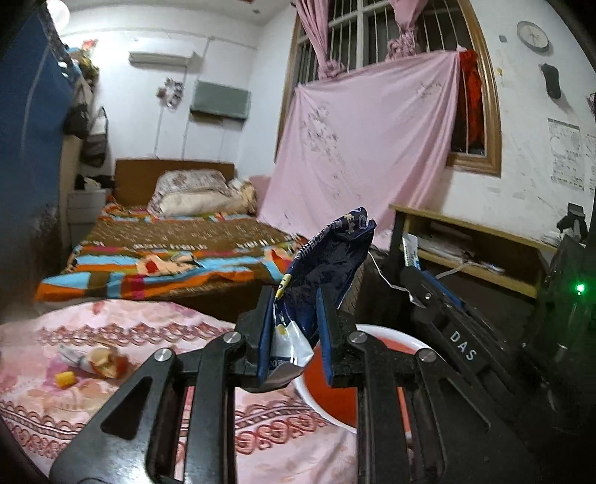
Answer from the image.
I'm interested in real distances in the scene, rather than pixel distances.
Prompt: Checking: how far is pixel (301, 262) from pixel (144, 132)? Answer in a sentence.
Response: The Euclidean distance from pixel (301, 262) to pixel (144, 132) measures 104.8 in.

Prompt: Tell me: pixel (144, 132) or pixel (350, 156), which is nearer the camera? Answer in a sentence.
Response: Of pixel (144, 132) and pixel (350, 156), the lower depth value goes to pixel (350, 156).

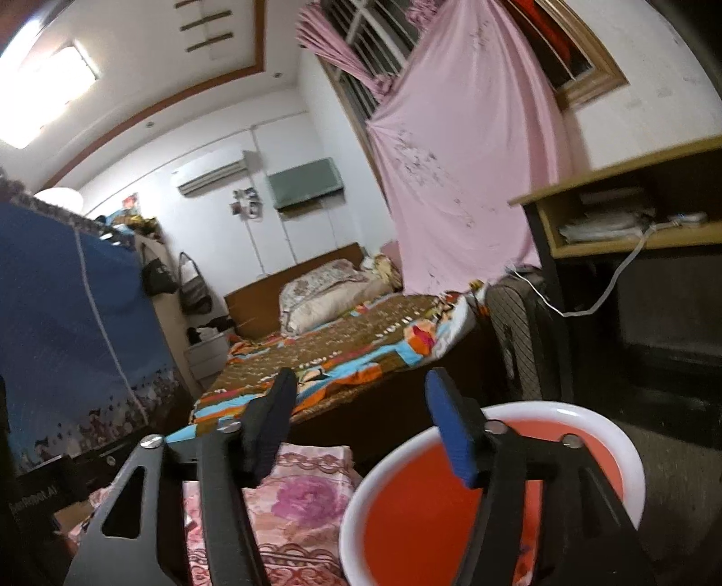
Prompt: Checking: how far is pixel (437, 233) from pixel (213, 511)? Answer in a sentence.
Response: The Euclidean distance from pixel (437, 233) to pixel (213, 511) measures 60.6 in.

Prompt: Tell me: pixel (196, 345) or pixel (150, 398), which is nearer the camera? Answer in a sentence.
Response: Of pixel (196, 345) and pixel (150, 398), the lower depth value goes to pixel (150, 398).

